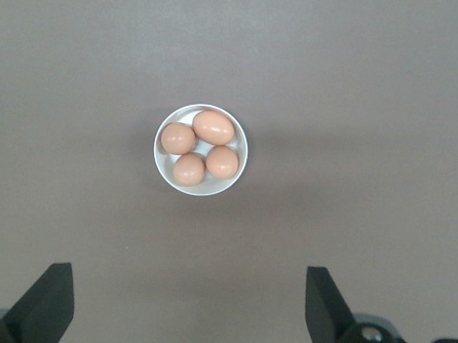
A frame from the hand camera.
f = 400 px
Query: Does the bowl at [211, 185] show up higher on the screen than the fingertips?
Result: Yes.
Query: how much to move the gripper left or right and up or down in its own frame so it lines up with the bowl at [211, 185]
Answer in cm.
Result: 0.3 centimeters right, then 5.2 centimeters down.
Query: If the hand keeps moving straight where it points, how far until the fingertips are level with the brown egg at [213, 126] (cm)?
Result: Approx. 34.6 centimeters.
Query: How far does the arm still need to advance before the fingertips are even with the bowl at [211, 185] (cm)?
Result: Approx. 35.2 centimeters.
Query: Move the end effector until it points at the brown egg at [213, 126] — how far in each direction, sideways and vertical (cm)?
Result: 0.6 centimeters right, then 2.5 centimeters up.
